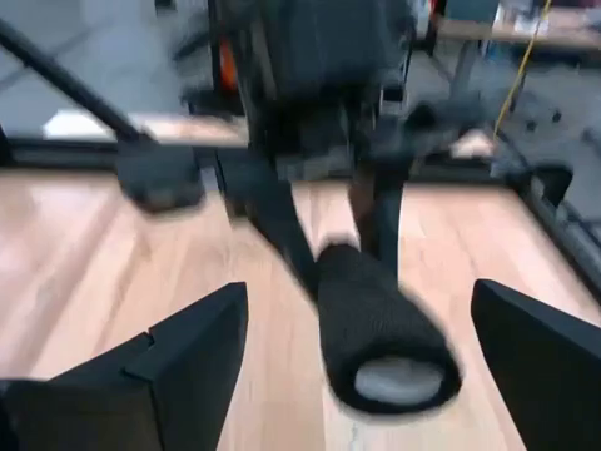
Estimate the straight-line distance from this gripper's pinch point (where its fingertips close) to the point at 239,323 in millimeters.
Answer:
33

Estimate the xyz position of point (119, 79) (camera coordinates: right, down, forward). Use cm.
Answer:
(-132.8, -107.2, 303.1)

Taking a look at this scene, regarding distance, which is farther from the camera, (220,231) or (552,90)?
(552,90)

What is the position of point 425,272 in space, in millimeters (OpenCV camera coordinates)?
(138, 52, 441)

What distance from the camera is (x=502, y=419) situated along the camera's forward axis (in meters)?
0.311

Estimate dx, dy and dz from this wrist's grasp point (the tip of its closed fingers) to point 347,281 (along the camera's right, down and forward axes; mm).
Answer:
(2, 2, 45)

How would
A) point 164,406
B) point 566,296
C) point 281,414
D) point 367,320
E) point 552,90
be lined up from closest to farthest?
1. point 164,406
2. point 367,320
3. point 281,414
4. point 566,296
5. point 552,90

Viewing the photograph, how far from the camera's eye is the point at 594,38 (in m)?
1.889

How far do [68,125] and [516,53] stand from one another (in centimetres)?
349.5

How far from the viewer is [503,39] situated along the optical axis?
1.859m

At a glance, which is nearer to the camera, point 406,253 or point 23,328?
point 23,328

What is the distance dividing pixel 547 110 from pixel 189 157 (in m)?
3.743

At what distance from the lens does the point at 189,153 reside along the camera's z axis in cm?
18.3

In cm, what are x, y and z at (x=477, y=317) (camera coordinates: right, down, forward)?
(4.5, 2.4, 10.1)

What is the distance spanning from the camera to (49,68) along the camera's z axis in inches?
18.79

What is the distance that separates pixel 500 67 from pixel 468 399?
11.833 feet

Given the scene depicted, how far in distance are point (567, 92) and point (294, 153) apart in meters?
4.312

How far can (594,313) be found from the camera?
1.314 ft

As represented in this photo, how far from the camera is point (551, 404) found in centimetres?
7.2

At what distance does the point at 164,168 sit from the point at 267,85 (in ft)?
0.186

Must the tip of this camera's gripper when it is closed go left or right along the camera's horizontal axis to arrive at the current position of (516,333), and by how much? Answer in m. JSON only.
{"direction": "right", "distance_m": 0.030}

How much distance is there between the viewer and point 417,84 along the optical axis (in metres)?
3.262

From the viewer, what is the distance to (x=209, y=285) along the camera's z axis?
1.357 feet

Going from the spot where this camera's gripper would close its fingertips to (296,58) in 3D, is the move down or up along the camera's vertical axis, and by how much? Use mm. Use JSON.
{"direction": "up", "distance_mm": 81}

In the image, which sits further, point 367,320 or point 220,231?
point 220,231

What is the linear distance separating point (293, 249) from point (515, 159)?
0.540 m

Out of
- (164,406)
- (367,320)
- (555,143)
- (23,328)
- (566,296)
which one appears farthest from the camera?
(555,143)
